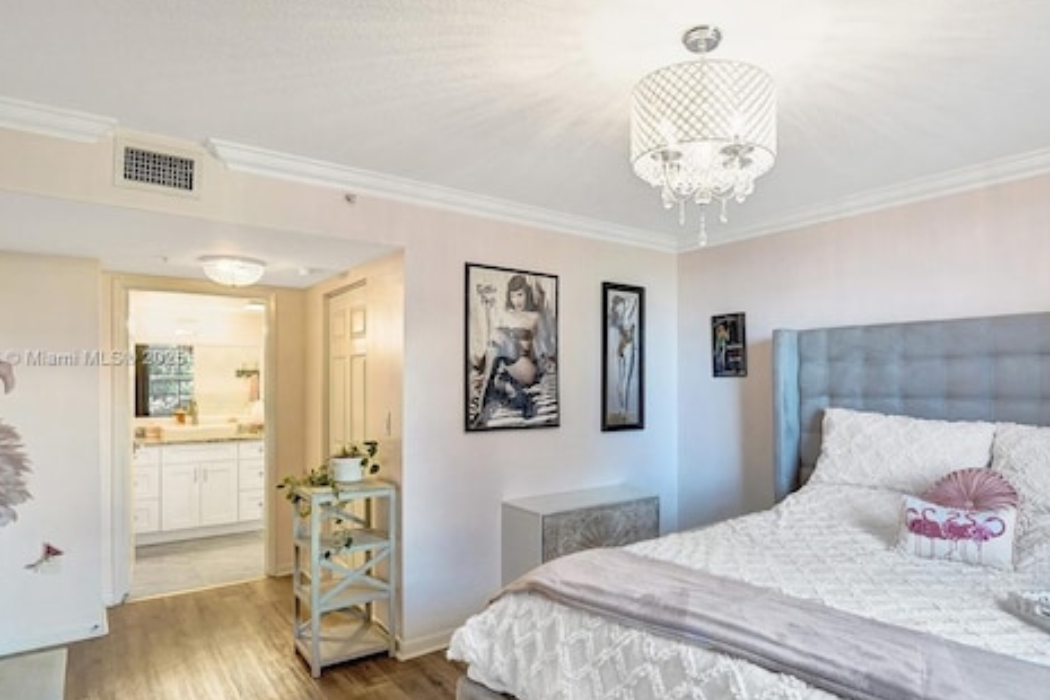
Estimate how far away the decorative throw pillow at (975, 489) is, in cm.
240.4
